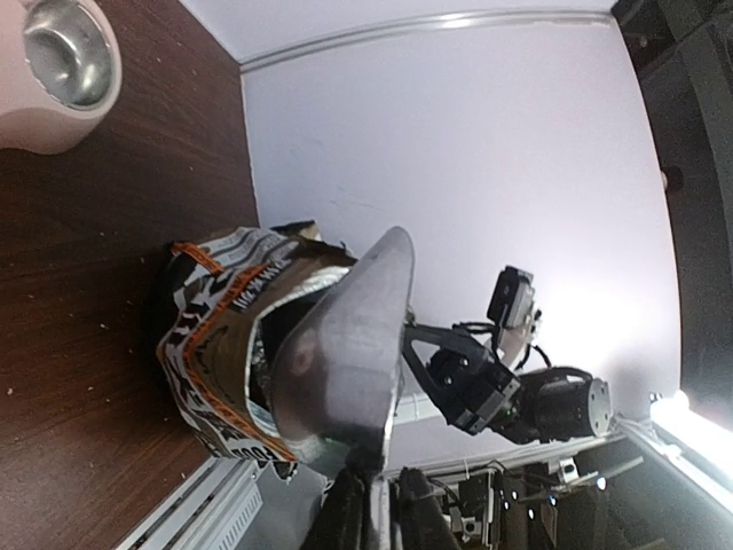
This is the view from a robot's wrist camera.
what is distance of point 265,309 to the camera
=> 21.4 cm
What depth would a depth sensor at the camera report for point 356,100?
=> 78.9 cm
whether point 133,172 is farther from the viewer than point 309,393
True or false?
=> true
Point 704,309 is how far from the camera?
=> 193.9 cm
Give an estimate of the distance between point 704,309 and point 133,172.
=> 295.4 cm
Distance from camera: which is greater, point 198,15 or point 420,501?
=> point 198,15
